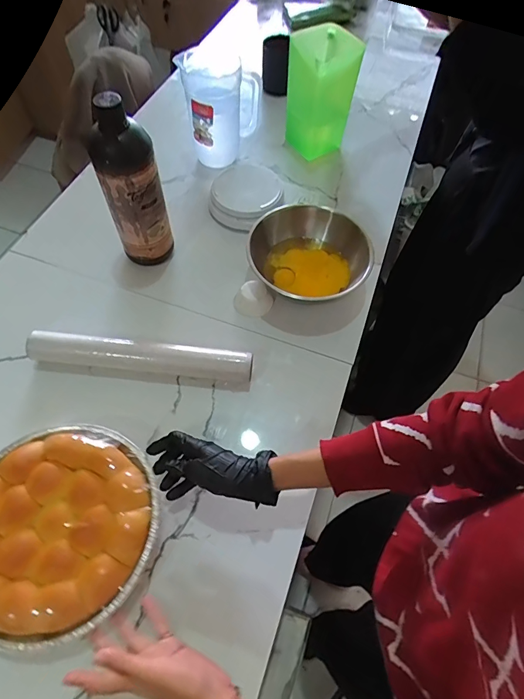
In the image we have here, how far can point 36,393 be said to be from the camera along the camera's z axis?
55.7 cm

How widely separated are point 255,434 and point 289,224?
329 mm

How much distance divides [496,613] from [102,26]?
1889mm

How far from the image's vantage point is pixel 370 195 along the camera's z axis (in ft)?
3.629

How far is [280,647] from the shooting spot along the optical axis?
0.524m

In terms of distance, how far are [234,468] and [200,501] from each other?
106mm

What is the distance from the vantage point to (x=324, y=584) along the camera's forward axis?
3.682ft

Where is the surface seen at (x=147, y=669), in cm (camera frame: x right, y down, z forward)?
(-9.4, 26.3, 32.9)

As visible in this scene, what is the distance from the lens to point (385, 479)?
39.5 centimetres

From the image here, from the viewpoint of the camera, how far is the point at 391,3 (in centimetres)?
129.6

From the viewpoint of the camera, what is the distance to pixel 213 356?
55.2 centimetres

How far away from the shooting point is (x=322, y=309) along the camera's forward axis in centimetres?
65.5

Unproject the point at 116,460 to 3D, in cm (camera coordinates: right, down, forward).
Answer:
(-17.2, 13.1, 47.3)

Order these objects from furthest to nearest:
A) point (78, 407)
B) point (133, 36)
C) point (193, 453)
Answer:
point (133, 36), point (78, 407), point (193, 453)

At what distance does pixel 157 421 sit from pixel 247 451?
128mm

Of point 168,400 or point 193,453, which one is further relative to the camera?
point 168,400

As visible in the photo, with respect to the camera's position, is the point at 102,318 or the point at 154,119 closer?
the point at 102,318

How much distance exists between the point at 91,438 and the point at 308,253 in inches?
16.75

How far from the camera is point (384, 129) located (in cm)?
89.4

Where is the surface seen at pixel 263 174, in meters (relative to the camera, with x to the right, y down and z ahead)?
(0.003, -0.310, 0.711)

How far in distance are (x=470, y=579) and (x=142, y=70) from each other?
133.2 cm

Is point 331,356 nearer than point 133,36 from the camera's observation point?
Yes

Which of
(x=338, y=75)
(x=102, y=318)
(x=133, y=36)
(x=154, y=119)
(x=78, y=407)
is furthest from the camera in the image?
(x=133, y=36)
